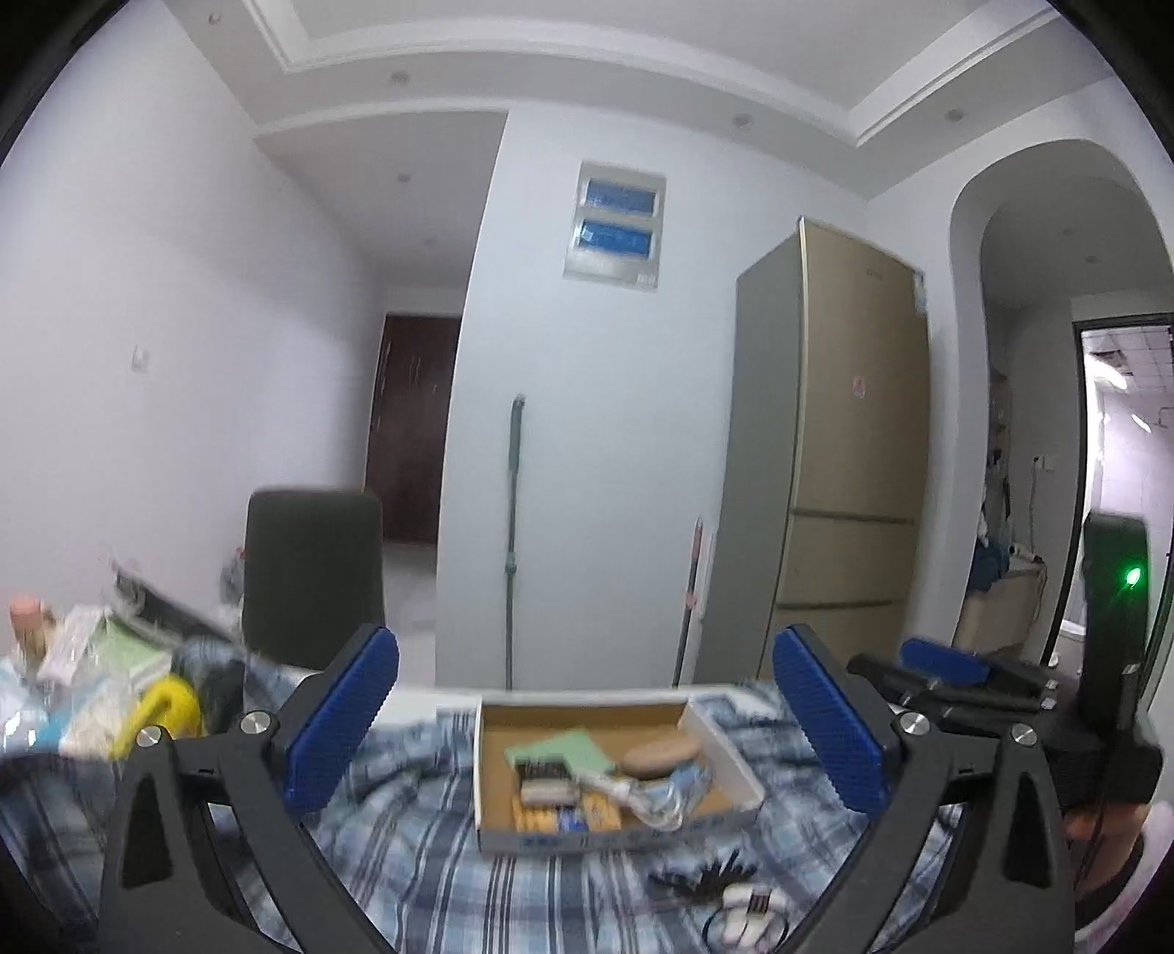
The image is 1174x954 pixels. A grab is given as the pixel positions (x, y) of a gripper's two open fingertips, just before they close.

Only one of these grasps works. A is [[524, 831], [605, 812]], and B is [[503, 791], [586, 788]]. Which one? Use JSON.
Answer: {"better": "B", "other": "misses"}

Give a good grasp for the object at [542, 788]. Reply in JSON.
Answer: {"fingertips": [[502, 784], [584, 782]]}

